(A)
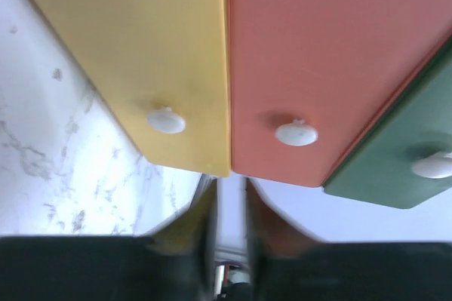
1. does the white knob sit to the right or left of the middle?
right
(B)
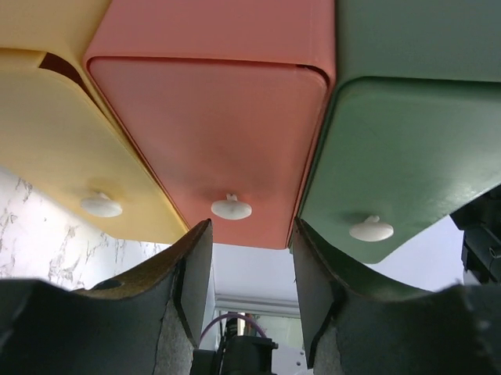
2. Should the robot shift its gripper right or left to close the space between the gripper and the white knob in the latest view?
right
